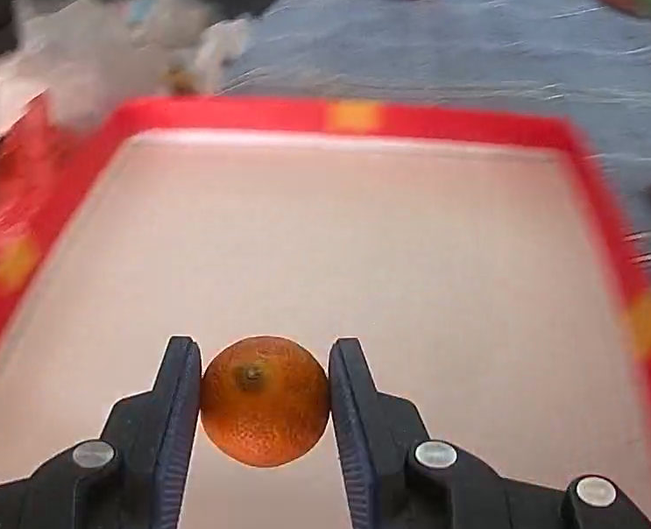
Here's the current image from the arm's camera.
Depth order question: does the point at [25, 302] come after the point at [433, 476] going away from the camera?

yes

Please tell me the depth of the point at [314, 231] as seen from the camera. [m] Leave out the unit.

0.246

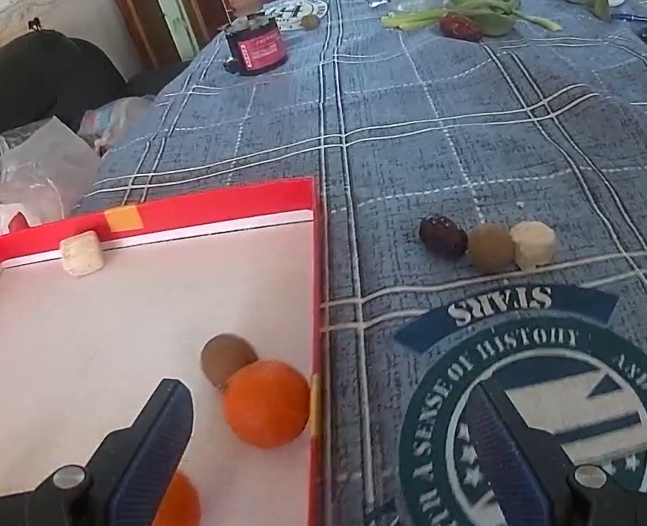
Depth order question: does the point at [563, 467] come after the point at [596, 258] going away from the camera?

no

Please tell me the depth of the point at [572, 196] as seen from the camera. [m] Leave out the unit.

0.225

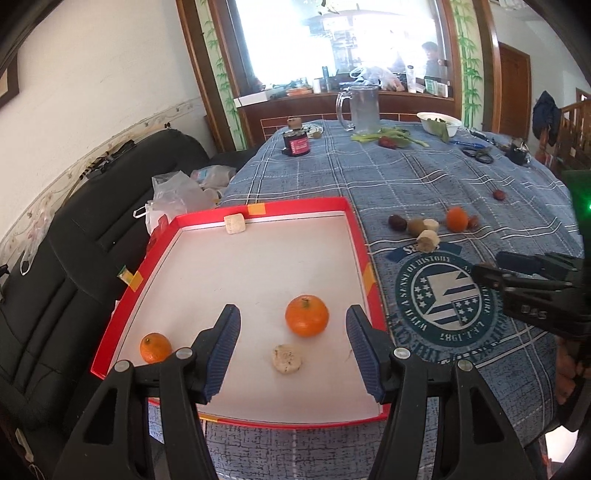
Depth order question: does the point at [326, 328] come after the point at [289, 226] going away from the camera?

no

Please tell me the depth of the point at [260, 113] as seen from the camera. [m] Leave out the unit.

1.120

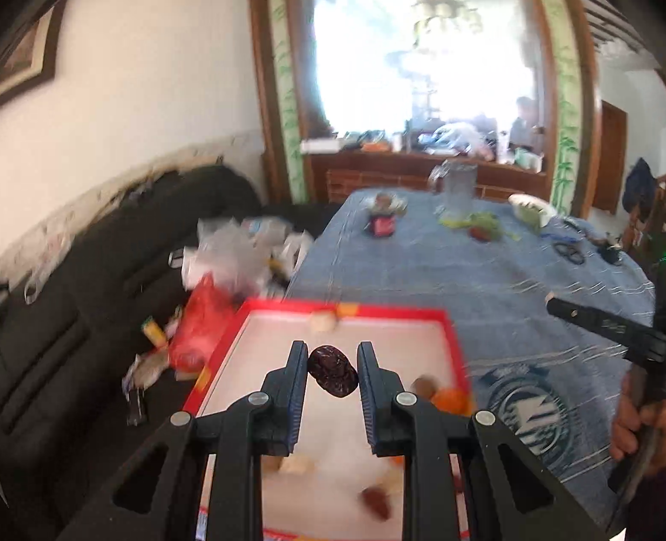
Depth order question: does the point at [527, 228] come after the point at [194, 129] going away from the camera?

no

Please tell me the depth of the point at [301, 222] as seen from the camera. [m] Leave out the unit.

1.202

